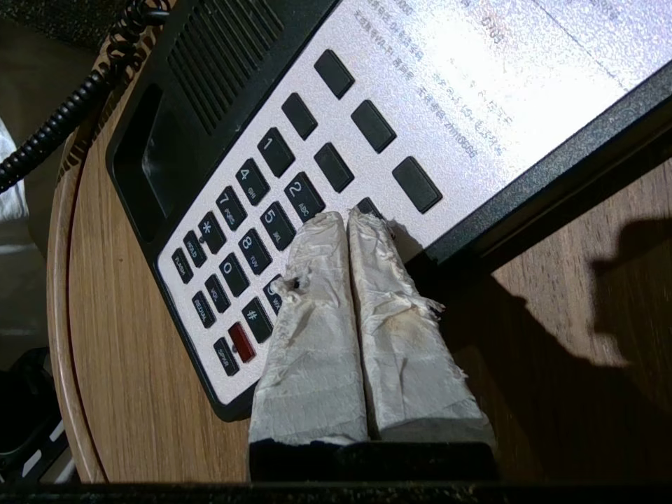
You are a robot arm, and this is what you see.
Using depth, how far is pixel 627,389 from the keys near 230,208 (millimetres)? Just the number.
148
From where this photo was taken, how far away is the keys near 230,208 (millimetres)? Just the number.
180
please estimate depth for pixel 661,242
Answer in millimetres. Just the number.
131
